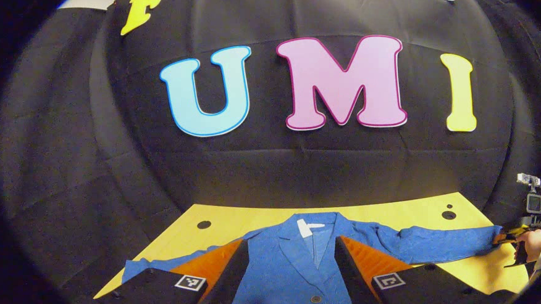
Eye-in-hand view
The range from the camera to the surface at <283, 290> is 320mm.
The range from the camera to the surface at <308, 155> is 596mm.
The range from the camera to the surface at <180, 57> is 575mm.
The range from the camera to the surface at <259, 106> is 584mm.
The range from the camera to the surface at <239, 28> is 502mm.
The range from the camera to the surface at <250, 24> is 491mm.
